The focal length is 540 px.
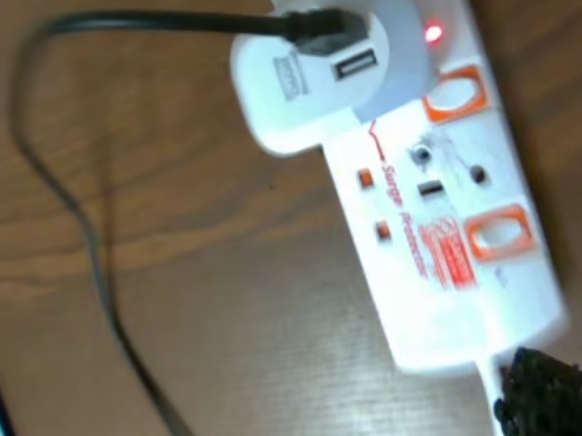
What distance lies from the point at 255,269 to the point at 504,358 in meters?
0.116

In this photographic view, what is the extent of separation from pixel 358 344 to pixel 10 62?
255 mm

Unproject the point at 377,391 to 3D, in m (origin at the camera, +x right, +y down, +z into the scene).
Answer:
(0.040, 0.082, 0.266)

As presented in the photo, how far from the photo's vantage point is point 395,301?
0.228m

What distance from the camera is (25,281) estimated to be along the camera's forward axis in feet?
1.102

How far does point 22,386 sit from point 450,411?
28.0 cm

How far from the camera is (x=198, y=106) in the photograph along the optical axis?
10.55 inches

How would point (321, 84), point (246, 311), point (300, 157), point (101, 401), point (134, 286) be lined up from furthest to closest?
point (101, 401)
point (134, 286)
point (246, 311)
point (300, 157)
point (321, 84)

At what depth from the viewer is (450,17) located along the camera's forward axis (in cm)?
20.3

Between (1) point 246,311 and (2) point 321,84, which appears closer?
(2) point 321,84

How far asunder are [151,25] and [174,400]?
0.237m

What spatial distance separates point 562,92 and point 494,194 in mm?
47

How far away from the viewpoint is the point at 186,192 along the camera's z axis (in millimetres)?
280

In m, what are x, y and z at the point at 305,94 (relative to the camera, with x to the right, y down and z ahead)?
(0.004, -0.043, 0.189)

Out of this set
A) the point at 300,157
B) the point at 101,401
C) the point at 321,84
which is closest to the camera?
the point at 321,84

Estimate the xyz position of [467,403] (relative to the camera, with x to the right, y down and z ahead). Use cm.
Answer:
(7.6, 8.2, 25.2)

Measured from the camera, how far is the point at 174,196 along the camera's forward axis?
28.3 centimetres

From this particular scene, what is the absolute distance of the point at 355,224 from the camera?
0.227 metres

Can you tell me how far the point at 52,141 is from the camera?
30.5 cm

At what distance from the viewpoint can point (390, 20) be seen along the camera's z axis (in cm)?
17.6

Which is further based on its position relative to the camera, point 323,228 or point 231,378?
point 231,378

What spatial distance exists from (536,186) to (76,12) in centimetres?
24.0

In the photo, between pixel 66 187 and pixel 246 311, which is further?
pixel 66 187
